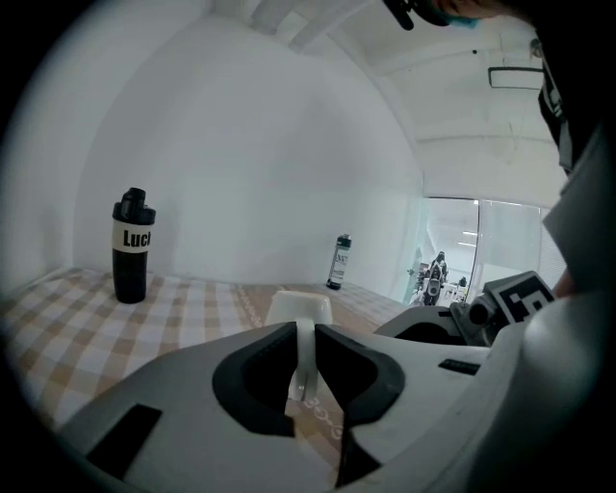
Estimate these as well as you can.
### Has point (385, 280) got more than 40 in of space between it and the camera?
Yes.

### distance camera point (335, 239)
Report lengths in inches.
That's 29 in.

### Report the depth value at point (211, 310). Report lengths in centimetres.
I'd estimate 26 cm.

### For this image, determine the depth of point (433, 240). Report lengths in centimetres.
Point (433, 240) sits about 234 cm away.

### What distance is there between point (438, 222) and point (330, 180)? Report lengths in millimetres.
roughly 2812 mm

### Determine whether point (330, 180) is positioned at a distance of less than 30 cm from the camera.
No.

